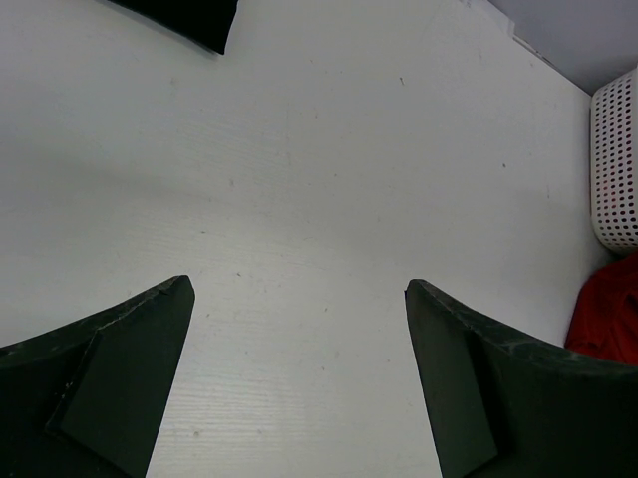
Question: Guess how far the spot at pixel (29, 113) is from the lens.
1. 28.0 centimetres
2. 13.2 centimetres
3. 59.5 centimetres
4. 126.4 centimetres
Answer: 1. 28.0 centimetres

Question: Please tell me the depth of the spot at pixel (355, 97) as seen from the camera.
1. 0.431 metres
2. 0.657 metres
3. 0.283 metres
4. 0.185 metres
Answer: 1. 0.431 metres

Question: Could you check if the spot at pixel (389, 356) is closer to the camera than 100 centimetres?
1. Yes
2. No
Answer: 1. Yes

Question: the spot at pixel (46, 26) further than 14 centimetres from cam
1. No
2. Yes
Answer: 2. Yes

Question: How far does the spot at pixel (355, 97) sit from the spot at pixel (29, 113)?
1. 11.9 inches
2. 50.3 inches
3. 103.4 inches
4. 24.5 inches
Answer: 1. 11.9 inches

